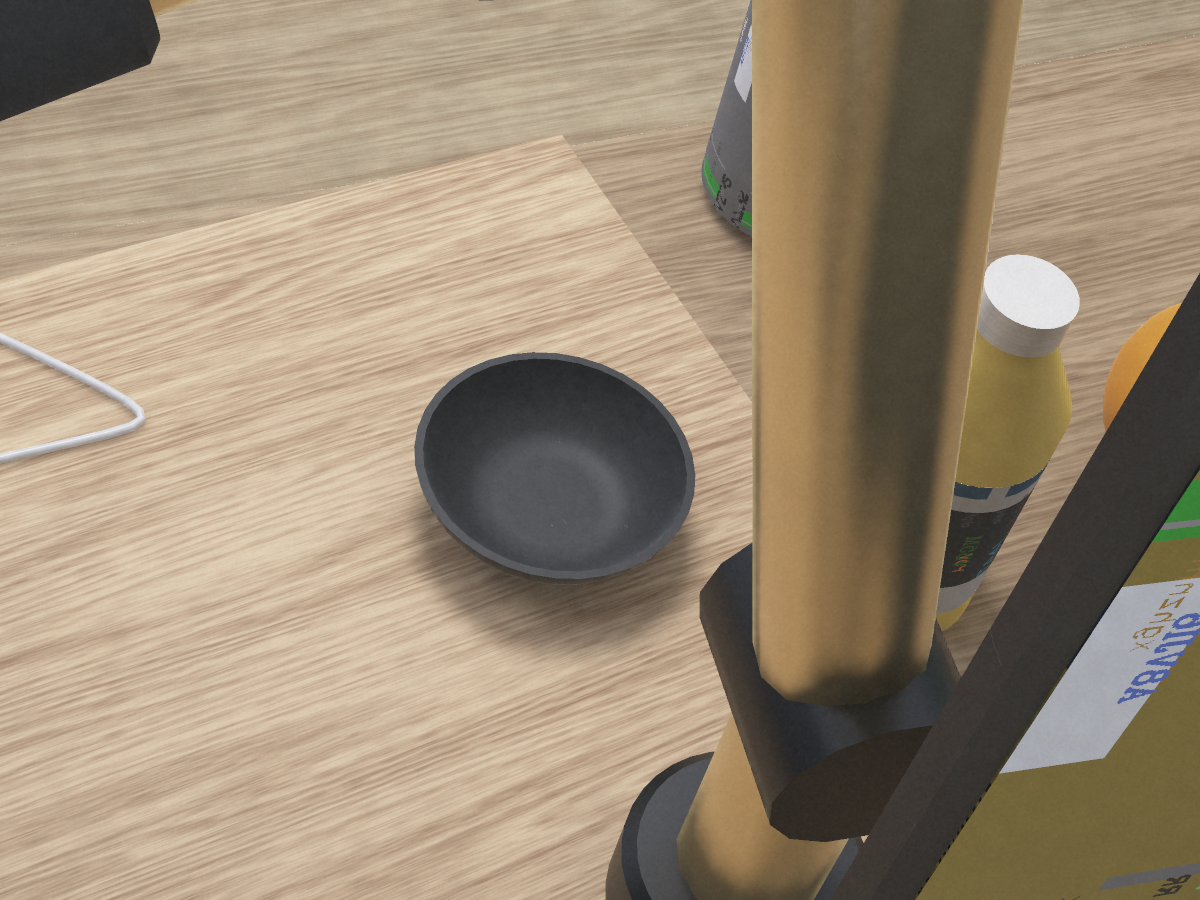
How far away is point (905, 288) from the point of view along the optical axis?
1.226 feet

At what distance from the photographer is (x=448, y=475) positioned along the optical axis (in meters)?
0.719

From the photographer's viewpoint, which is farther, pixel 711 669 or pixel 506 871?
pixel 711 669

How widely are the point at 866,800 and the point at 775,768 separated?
3.0cm

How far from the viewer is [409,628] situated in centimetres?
69.0

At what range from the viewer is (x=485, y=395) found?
734 mm

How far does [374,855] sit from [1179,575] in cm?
39.7

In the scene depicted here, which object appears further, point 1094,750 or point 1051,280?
point 1051,280

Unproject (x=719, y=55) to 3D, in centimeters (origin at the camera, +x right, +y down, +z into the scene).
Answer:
(11.1, -36.6, 192.4)

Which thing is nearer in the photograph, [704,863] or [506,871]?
[704,863]

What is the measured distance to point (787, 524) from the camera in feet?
1.477

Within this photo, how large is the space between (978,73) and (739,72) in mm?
460

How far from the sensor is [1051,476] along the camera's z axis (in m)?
0.782

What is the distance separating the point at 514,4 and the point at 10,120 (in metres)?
0.476

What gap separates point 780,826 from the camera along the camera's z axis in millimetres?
528

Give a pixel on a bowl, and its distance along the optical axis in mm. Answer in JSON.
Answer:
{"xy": [554, 468], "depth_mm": 736}

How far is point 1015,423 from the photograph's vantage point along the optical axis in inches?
25.13

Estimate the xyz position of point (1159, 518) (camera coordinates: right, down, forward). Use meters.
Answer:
(0.073, 0.009, 0.271)
